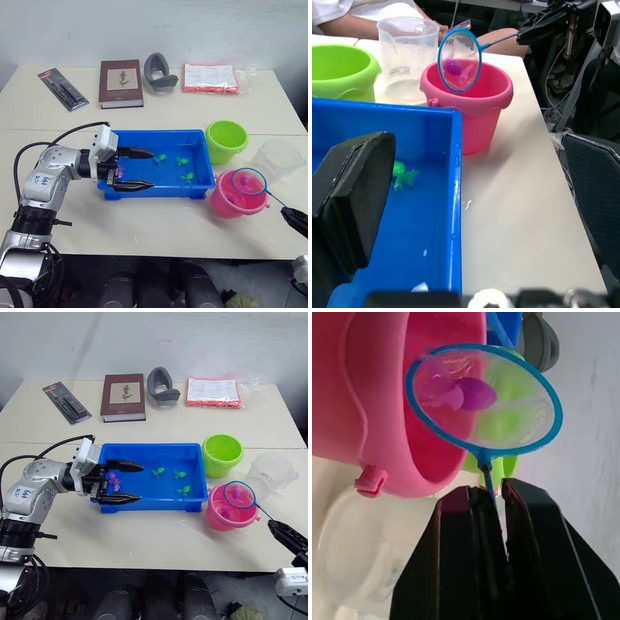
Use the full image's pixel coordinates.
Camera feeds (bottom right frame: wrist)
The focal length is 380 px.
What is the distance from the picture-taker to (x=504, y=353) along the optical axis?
18.1 cm

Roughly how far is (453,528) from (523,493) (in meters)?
0.018

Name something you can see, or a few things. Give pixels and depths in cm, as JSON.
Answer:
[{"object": "pink toy fish", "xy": [472, 393], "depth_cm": 16.4}]

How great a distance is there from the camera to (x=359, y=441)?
135 mm

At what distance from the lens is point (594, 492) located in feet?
2.369

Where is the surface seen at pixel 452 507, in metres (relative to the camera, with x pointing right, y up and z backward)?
(-0.003, -0.009, -0.080)

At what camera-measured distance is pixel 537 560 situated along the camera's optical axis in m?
0.063

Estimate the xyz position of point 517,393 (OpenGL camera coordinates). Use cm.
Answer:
(2.3, 3.3, -17.4)

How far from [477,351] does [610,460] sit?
61.0 cm

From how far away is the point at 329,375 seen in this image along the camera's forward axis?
0.126 metres

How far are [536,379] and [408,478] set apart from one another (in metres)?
0.079

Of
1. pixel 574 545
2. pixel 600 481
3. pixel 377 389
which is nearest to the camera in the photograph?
pixel 574 545

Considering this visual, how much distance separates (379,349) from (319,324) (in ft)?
0.082

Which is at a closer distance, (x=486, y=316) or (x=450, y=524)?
(x=450, y=524)

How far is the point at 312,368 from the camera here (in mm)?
128

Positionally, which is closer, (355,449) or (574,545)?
(574,545)

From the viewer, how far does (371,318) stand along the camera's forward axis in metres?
0.116

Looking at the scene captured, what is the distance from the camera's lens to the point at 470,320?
191 millimetres
